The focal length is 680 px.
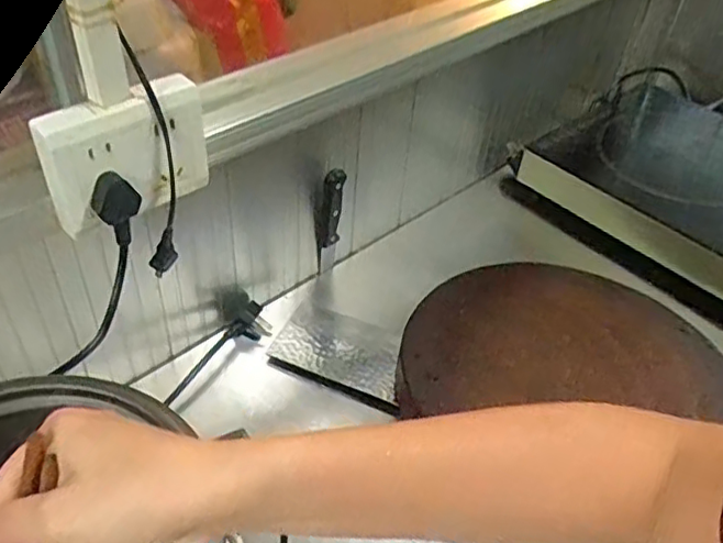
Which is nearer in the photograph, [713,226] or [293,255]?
[293,255]

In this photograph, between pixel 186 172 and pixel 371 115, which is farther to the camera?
pixel 371 115

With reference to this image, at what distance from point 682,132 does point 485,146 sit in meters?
0.28

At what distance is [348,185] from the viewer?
80.5cm

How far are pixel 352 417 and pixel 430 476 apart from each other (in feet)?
1.29

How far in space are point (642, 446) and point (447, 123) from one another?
0.72 m

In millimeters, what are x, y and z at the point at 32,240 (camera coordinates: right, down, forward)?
(-253, -24, 523)

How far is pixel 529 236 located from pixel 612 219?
0.400 ft

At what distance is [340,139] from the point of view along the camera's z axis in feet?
2.47

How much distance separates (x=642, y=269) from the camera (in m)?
0.91

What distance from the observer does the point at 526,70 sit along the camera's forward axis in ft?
3.03

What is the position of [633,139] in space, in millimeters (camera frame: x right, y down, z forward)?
(421, -205, 1053)

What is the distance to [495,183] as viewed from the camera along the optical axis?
1.00 metres

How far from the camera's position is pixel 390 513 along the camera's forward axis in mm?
307

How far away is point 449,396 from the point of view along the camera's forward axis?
2.132ft

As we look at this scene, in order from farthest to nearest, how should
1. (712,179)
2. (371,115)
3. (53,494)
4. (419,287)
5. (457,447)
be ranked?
1. (712,179)
2. (419,287)
3. (371,115)
4. (457,447)
5. (53,494)

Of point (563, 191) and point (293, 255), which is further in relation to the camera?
point (563, 191)

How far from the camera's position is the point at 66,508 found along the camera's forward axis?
274mm

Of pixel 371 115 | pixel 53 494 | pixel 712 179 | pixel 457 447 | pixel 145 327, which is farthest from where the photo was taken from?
pixel 712 179

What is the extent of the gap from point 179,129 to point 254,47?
1.25 meters

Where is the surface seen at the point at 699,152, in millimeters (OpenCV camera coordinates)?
(489, -173, 986)

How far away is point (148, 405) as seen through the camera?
0.44m

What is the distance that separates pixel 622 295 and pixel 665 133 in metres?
0.35
